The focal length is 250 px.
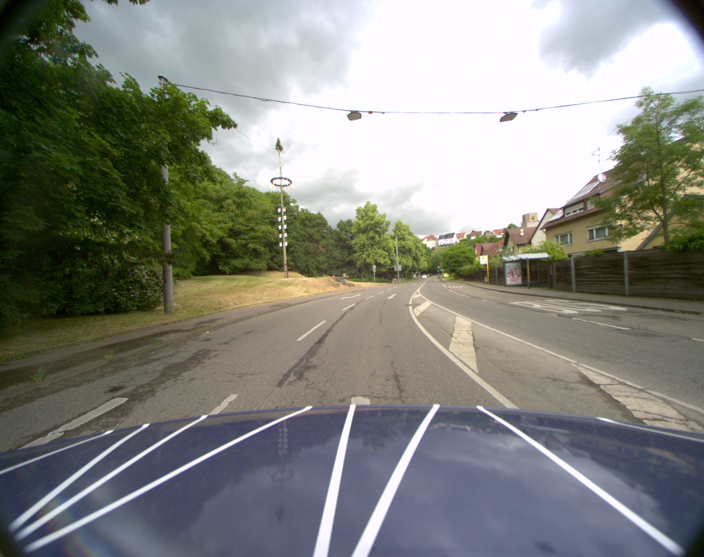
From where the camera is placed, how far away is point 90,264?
21.4ft

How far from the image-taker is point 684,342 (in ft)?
18.4

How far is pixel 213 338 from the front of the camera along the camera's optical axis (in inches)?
291

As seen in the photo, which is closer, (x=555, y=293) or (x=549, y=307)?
(x=549, y=307)

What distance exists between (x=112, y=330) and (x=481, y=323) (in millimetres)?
12103

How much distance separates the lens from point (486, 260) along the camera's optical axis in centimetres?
2955

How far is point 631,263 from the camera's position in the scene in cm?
1112

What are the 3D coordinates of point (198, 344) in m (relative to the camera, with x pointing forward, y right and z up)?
(6.81, -4.27, -1.73)

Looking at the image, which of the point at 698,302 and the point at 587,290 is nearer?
the point at 698,302

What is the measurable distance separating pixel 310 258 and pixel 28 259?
5235cm

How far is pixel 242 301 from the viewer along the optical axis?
15096mm

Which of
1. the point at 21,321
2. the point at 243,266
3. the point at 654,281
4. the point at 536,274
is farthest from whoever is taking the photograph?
the point at 243,266

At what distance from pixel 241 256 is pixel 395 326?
39713 millimetres

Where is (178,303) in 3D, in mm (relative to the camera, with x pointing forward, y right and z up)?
(13308, -9406, -1170)

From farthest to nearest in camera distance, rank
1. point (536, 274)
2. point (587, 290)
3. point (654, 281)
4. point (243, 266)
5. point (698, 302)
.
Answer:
1. point (243, 266)
2. point (536, 274)
3. point (587, 290)
4. point (654, 281)
5. point (698, 302)

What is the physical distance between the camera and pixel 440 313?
35.7ft

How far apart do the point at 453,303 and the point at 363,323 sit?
25.6 feet

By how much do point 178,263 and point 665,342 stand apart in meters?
14.4

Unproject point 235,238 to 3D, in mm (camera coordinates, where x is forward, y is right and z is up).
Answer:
(39527, -18867, 6821)

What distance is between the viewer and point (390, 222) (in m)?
44.7

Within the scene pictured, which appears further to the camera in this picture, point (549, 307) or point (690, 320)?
point (549, 307)

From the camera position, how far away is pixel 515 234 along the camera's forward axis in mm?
49244

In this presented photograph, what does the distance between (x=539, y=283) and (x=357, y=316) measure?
1684cm
